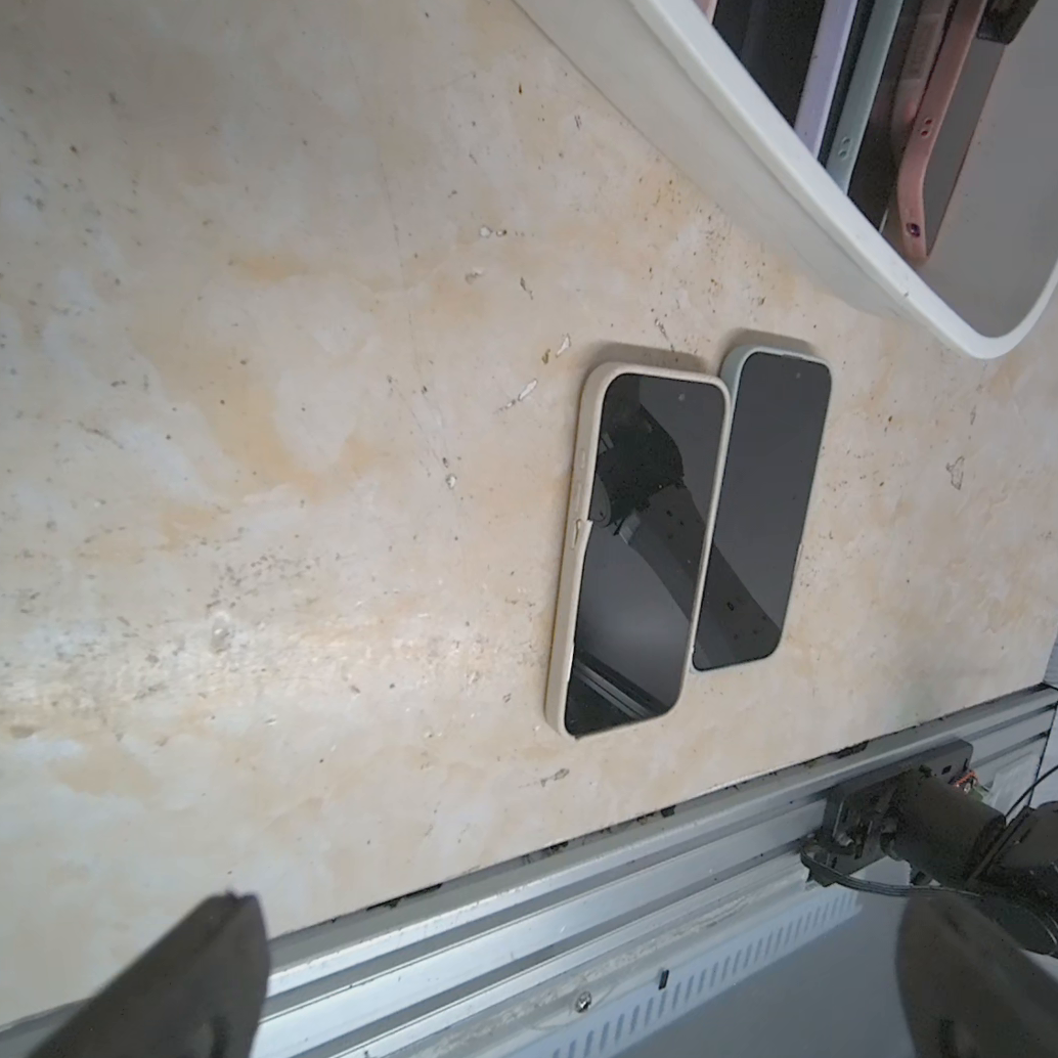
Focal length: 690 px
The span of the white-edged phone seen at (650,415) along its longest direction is 14.6 centimetres.
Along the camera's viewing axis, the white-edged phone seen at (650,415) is 27.5 centimetres out.
